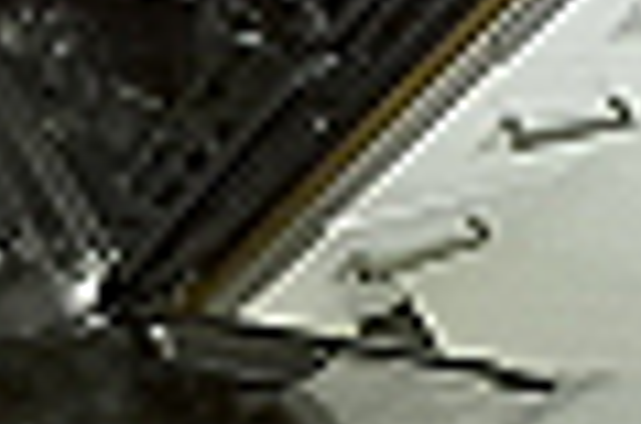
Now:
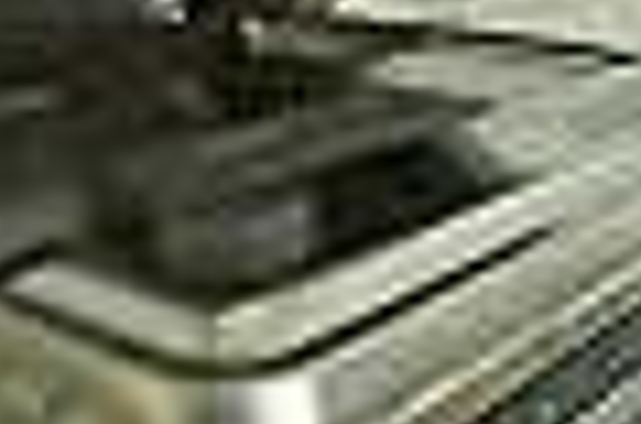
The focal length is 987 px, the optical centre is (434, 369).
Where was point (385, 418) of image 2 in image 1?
out of view
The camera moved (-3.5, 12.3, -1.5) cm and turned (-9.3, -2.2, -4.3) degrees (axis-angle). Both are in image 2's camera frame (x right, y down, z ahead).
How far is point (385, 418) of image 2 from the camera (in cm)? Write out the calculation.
In image 1: out of view, so can't triangulate
Depth ≈ 31.1 cm
